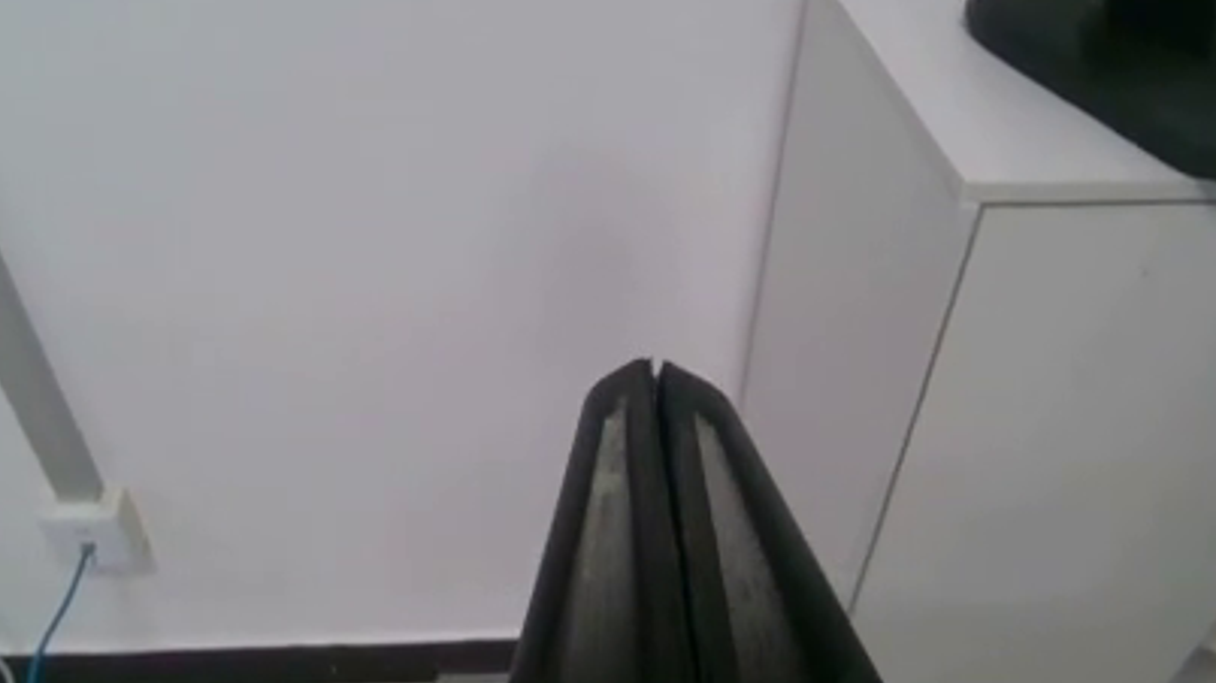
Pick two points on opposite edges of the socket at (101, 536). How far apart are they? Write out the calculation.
True size ≈ 6.6 cm
Edge pixels: (56, 550), (140, 526)
Size in the image = √((140 − 56)² + (550 − 526)²) = 87 px
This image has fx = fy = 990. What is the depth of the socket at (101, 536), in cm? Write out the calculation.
Depth = focal length × true size / size in the image = 990 × 6.6 / 87 = 75.1 cm
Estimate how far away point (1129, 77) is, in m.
0.361
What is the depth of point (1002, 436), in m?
0.406
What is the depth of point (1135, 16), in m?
0.384
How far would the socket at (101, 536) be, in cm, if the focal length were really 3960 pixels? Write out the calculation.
Depth = focal length × true size / size in the image = 3960 × 6.6 / 87 = 300.4 cm
